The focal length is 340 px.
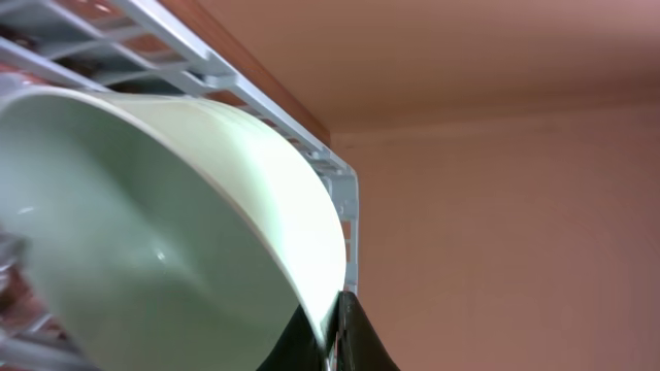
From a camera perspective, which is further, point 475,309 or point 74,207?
point 475,309

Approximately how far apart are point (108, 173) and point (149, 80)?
0.11 metres

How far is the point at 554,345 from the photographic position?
513 mm

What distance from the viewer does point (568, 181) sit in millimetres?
558

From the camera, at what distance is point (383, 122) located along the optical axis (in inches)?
24.86

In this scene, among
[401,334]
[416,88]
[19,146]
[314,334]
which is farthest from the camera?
[401,334]

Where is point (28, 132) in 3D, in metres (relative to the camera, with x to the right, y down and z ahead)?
(-0.090, -0.016, 0.100)

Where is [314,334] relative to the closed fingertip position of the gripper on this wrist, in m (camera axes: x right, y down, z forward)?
(-0.002, -0.004, -0.027)

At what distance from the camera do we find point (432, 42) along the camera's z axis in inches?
15.61

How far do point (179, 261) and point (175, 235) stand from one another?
0.01 m

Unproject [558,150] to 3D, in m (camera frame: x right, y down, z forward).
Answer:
(0.400, -0.057, 0.573)

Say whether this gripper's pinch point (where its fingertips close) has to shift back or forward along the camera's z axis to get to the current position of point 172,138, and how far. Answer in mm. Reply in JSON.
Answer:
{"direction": "back", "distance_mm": 23}

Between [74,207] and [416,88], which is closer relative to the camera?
[74,207]

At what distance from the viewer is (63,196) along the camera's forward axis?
0.12 m

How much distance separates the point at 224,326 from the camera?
0.432 ft

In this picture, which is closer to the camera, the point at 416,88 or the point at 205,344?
the point at 205,344

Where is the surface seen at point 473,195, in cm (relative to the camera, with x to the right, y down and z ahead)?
(26.3, 2.0, 59.9)

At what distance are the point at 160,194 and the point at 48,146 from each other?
1.49 inches

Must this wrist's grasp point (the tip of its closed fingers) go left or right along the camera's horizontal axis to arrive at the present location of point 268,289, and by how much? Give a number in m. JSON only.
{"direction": "left", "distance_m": 0.022}

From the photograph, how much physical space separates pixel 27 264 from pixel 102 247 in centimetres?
2.2

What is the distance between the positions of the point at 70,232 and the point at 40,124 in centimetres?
4.3

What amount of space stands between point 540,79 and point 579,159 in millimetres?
175

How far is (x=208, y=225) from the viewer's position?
0.430ft

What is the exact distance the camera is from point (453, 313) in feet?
1.85

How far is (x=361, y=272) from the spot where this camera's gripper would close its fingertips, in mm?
553

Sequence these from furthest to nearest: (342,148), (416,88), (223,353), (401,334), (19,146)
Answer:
1. (342,148)
2. (401,334)
3. (416,88)
4. (223,353)
5. (19,146)

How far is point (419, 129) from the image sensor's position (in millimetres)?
642
